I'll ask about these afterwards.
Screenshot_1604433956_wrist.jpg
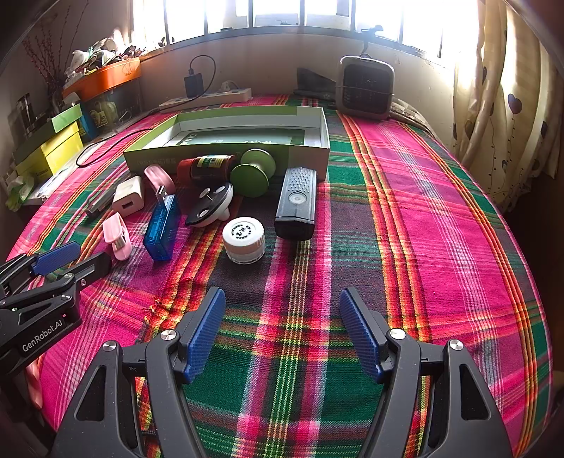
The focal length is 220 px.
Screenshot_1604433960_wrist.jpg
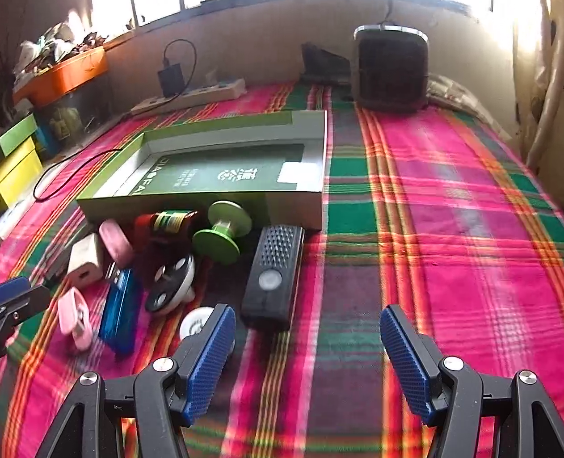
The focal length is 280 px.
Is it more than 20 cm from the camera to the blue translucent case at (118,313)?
no

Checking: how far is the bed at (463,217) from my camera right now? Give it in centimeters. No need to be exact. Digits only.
19

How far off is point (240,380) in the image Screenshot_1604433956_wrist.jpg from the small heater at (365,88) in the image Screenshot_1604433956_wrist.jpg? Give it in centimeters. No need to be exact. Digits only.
47

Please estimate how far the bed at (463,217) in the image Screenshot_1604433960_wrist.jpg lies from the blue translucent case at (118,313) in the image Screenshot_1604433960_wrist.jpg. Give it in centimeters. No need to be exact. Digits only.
26

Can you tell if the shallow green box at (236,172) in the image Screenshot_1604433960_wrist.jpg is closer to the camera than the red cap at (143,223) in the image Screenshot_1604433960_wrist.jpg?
no

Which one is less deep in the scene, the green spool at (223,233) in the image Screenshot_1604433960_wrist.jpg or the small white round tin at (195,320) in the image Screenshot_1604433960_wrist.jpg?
small white round tin

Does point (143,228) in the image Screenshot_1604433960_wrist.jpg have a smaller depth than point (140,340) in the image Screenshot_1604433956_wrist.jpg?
no

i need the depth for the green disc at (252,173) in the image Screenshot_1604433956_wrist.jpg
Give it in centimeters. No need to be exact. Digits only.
17

